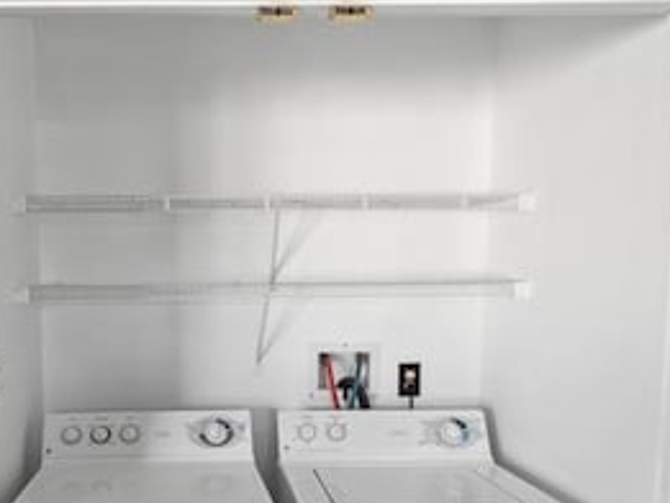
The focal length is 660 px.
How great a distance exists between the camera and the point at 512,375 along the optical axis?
223 centimetres

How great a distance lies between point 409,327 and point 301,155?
0.70 metres

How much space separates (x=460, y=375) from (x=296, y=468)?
2.36ft

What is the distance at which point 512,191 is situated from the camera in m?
2.29

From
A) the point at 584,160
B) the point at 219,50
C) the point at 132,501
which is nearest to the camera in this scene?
the point at 132,501

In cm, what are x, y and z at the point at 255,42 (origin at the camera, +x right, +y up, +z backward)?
(-29, 67, -233)

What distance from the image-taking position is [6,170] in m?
1.83

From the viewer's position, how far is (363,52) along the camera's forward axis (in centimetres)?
240

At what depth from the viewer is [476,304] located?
2453 mm

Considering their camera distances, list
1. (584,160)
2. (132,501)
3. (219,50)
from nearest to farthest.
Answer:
(132,501), (584,160), (219,50)

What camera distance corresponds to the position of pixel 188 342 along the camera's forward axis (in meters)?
2.24

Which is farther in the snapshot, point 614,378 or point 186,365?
point 186,365

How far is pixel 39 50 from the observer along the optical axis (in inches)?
85.1

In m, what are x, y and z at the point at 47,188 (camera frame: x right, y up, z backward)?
(-0.97, 0.21, -2.15)

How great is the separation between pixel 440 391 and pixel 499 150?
83 centimetres

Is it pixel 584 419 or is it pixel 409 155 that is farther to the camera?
pixel 409 155

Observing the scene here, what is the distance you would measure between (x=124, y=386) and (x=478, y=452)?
47.4 inches

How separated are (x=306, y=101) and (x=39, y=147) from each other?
903 mm

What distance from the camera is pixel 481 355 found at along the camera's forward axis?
8.03 feet

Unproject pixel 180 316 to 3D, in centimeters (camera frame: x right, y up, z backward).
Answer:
(-54, -23, -224)

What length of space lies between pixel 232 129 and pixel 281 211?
317mm

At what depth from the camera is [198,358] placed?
2.24 meters
